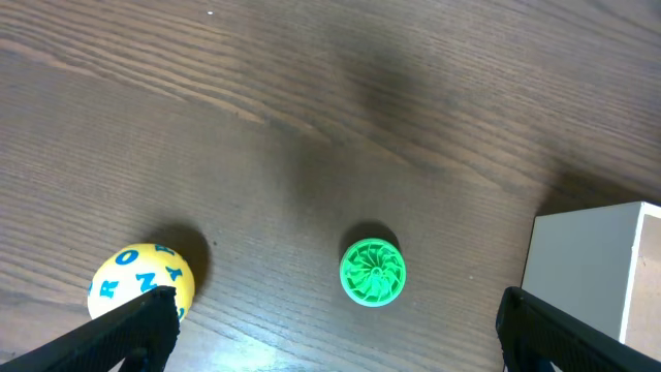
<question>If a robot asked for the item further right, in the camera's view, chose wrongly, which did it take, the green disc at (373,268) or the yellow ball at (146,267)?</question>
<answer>the yellow ball</answer>
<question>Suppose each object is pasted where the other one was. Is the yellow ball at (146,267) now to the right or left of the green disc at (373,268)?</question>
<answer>right</answer>
